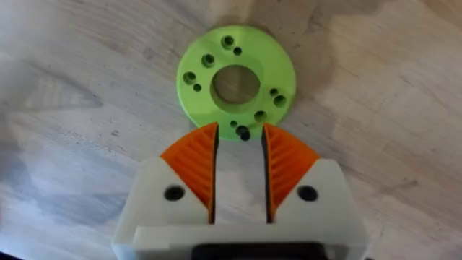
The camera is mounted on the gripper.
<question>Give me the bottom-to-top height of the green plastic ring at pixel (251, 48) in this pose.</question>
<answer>2.1 cm</answer>
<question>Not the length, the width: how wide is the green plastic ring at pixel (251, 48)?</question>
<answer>8.8 cm</answer>
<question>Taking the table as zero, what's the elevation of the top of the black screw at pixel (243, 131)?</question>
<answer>2.4 cm</answer>
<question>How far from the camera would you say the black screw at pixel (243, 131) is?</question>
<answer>21.2 cm</answer>
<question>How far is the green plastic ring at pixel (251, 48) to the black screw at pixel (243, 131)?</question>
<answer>6.5 cm</answer>
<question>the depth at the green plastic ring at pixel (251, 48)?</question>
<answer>18.7 cm</answer>
